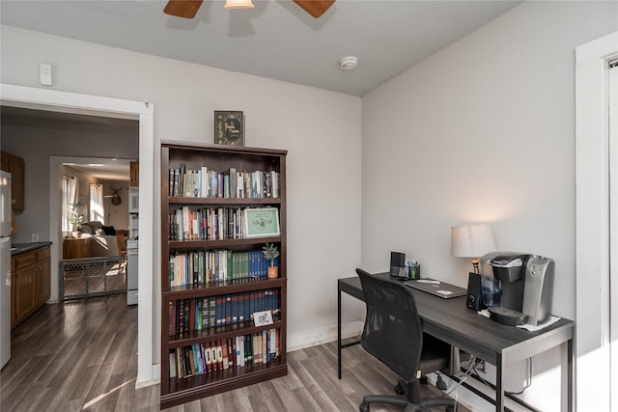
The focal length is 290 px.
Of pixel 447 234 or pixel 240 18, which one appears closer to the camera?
pixel 240 18

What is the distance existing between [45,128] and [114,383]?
12.2 feet

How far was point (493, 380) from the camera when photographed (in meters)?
1.84

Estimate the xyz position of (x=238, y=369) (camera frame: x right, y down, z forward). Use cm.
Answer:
(-56, 129, 229)

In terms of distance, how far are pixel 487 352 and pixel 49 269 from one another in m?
5.18

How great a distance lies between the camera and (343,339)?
2.98 m

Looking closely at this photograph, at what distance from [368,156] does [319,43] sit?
124cm

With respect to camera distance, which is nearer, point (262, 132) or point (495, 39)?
point (495, 39)

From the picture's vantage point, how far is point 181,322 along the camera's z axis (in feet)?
7.07

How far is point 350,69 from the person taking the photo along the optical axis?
2.47 meters

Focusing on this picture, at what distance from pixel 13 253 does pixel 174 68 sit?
271 centimetres

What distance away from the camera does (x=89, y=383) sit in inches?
86.4

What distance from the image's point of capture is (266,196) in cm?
243

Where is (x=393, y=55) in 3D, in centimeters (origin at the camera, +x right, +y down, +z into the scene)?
(66, -118, 226)

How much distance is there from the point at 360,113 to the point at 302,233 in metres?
1.43

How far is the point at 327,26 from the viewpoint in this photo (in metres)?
1.89

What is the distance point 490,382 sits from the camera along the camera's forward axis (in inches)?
72.2

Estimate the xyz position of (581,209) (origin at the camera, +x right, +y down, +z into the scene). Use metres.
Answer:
(1.33, 0.02, 1.41)

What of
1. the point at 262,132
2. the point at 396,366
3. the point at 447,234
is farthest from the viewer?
the point at 262,132

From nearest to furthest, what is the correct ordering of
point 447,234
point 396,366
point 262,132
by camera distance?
point 396,366 < point 447,234 < point 262,132

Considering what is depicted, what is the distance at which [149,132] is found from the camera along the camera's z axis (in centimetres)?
222

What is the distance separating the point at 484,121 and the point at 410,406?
186cm

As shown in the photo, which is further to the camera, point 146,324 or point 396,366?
point 146,324
